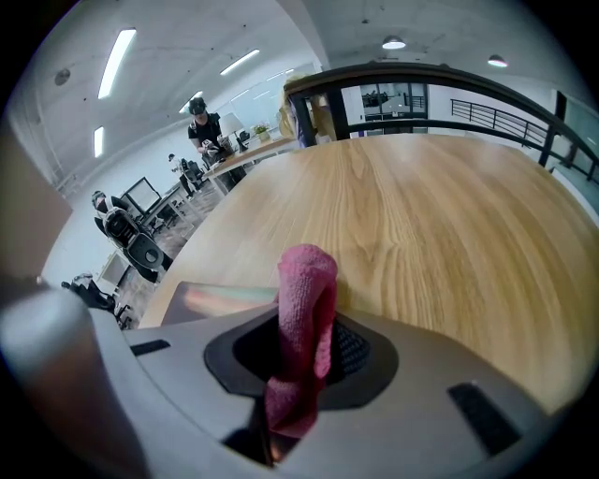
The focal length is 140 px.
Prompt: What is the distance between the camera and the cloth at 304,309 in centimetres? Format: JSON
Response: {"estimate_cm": 7.6}

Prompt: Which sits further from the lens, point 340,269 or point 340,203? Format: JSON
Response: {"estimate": "point 340,203"}

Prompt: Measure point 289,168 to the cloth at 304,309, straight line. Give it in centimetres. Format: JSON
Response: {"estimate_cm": 37.3}

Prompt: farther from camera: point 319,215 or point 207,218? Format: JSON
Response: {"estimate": "point 207,218"}

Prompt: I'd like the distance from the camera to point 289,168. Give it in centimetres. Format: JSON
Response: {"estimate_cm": 37.1}

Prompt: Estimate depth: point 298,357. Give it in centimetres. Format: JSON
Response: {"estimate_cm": 7.0}

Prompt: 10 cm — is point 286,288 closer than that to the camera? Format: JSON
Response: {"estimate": true}

